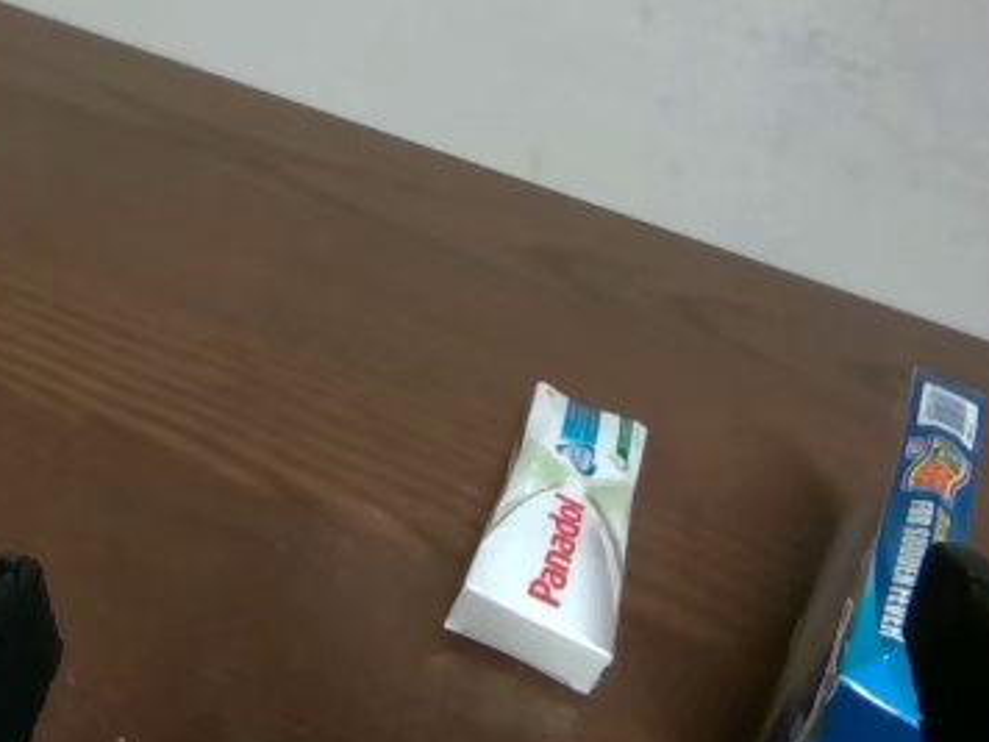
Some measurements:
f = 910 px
(1) How far is the fingertip position from the blue box @ [837, 732]? Tell me briefly.
Solution: My estimate: 0.145 meters.
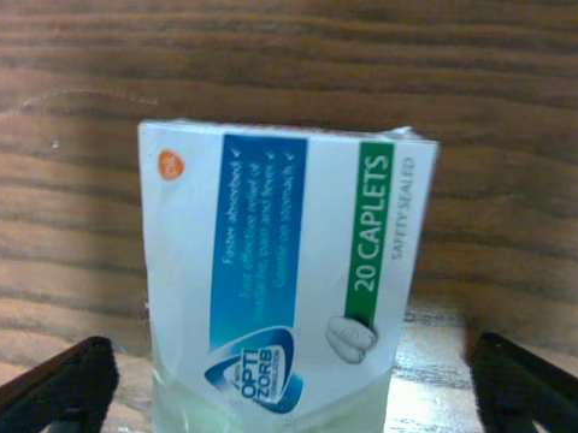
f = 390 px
(2) How far is the fingertip position from the white packet @ [283, 206]? Tell me briefly.
Solution: My estimate: 0.047 meters.
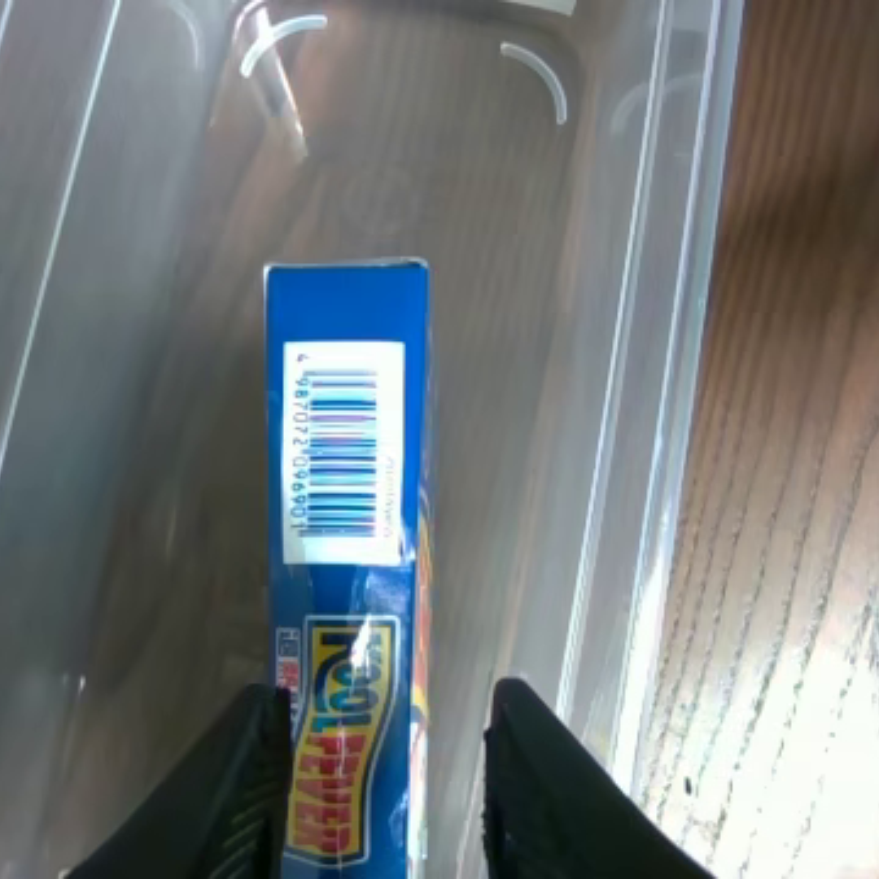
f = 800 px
(3) How far is the fingertip position from the blue box @ [347, 313]? Tell me briefly.
Solution: My estimate: 0.062 meters.
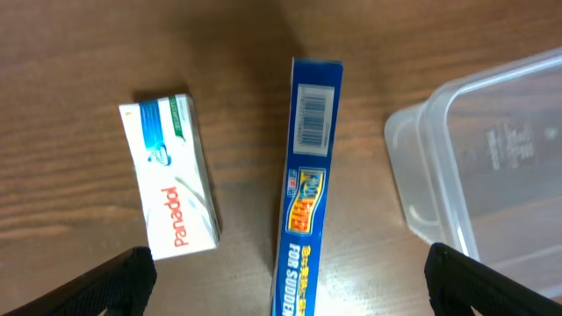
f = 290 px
(4) How far is the fingertip position from the blue box @ [317, 75]? Tell me briefly.
Solution: My estimate: 0.095 meters.
